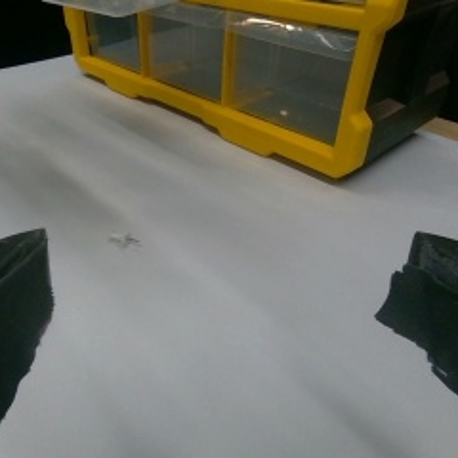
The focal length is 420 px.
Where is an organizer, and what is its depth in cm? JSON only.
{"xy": [310, 79], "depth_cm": 30.2}
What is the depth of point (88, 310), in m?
0.22
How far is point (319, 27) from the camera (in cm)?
27.6
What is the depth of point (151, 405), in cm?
17.8
